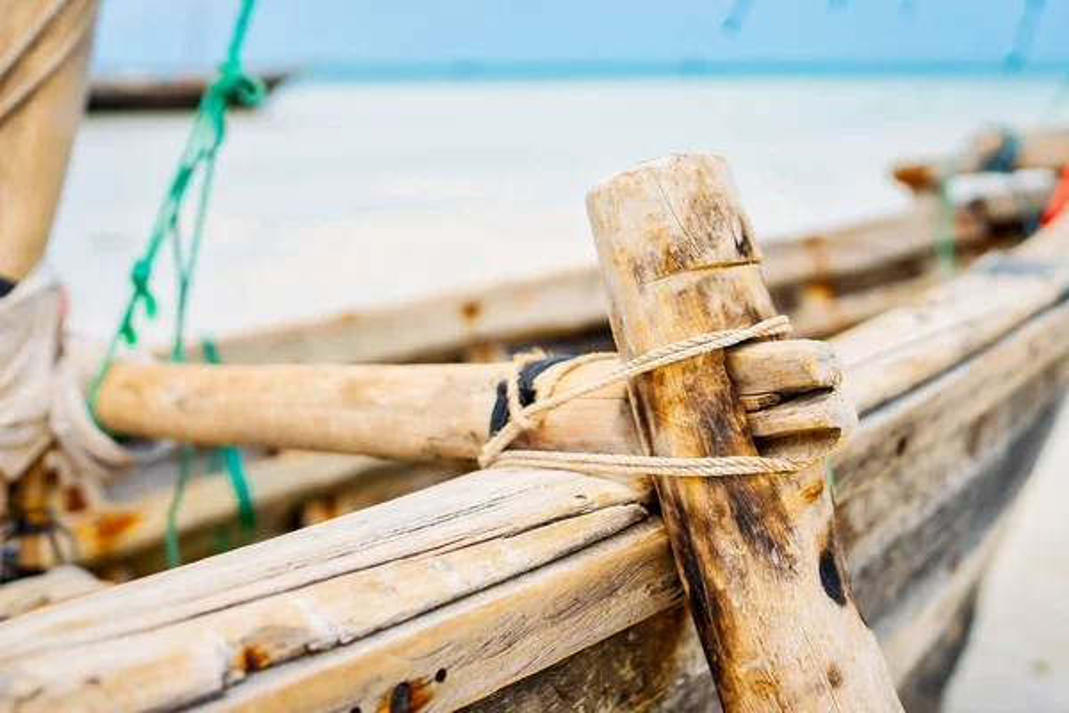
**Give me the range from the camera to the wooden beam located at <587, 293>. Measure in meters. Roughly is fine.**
around 1.81 meters

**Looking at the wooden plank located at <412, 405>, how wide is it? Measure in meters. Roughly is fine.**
around 0.07 meters

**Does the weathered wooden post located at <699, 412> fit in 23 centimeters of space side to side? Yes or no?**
yes

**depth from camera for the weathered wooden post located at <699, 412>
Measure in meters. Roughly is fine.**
around 0.79 meters

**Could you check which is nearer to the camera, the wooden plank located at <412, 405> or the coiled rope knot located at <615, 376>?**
the coiled rope knot

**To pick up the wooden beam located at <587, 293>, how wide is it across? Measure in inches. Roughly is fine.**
around 3 inches

